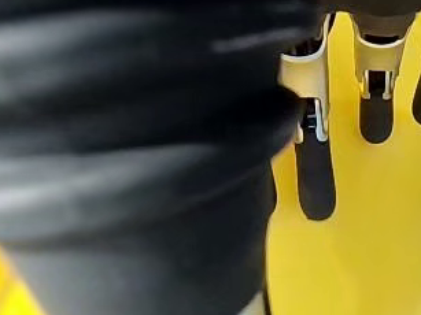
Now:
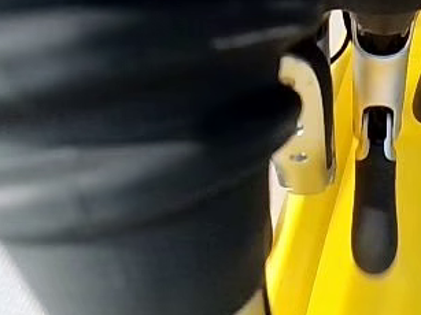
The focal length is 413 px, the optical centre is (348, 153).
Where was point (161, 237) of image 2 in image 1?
on the gripper
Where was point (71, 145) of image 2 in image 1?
on the gripper
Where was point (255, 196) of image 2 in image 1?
on the gripper
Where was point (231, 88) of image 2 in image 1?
on the gripper
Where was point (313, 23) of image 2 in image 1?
on the gripper
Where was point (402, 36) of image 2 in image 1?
on the gripper
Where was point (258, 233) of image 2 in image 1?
on the gripper
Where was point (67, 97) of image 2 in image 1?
on the gripper
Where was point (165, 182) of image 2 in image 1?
on the gripper
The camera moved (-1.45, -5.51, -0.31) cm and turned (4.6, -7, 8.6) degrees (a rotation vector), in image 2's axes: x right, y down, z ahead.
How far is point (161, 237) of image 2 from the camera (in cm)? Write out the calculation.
In image 1: it moves with the camera, so can't triangulate
Depth ≈ 5.7 cm
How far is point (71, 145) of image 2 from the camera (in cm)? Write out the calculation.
In image 1: it moves with the camera, so can't triangulate
Depth ≈ 5.1 cm
